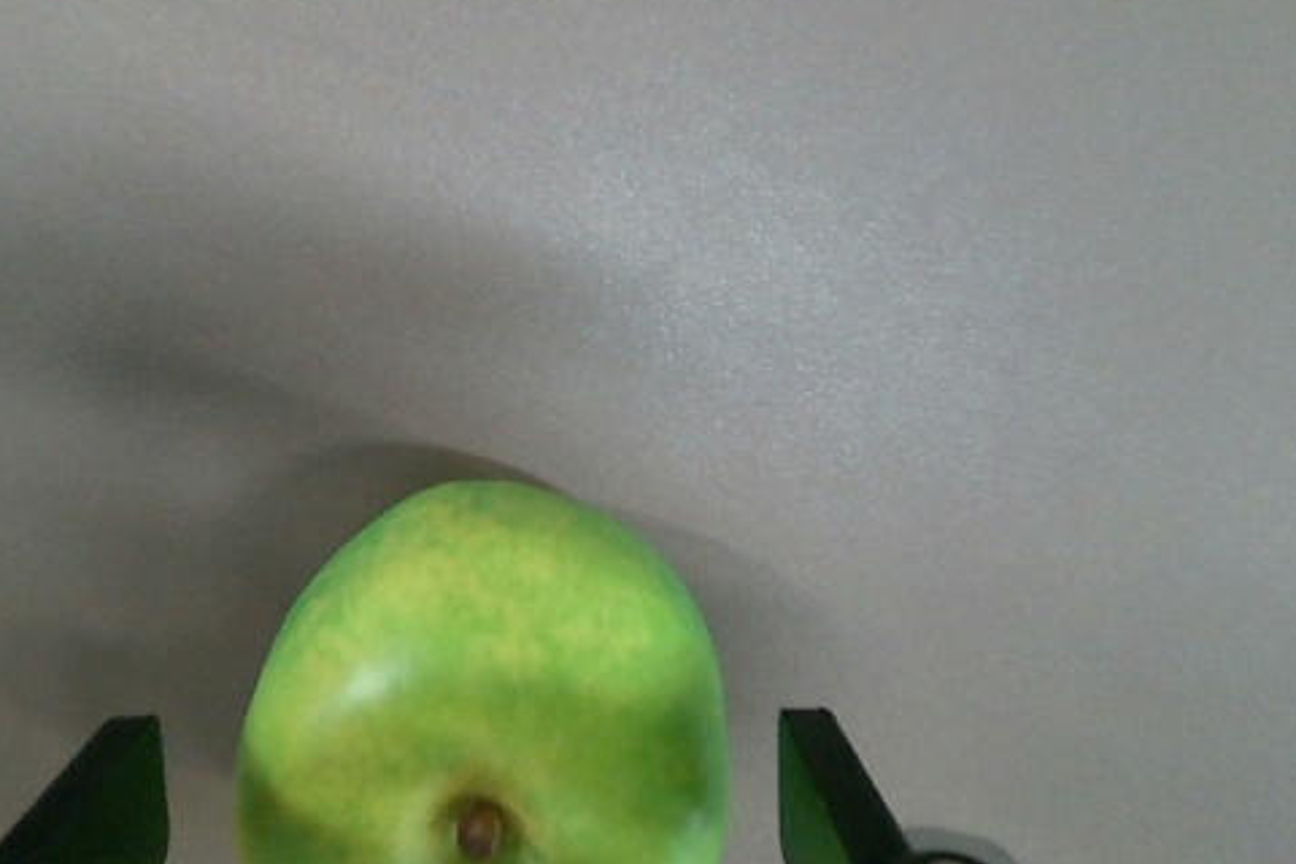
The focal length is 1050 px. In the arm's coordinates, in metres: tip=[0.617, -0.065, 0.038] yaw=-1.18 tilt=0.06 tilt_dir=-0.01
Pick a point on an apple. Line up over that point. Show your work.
Apple: pixel (484, 743)
Spot straight below the gripper: (472, 732)
Offset right in the image ≈ 0.002 m
Offset up in the image ≈ 0.007 m
Image right, in the arm's axes = (cos(yaw), sin(yaw)) = (cos(-1.18), sin(-1.18)) = (0.381, -0.925)
Image up, in the arm's axes = (-sin(yaw), cos(yaw)) = (0.925, 0.381)
Move = offset right · image right + offset up · image up = 0.002 · (0.381, -0.925) + 0.007 · (0.925, 0.381) = (0.007, 0.001) m
New position = tip + move = (0.617, -0.065) + (0.007, 0.001) = (0.624, -0.064) m
Length of the move = √(0.007² + 0.001²) = 0.007 m
Lined up before moving (within 0.02 m)? 0.007 < 0.02, so yes
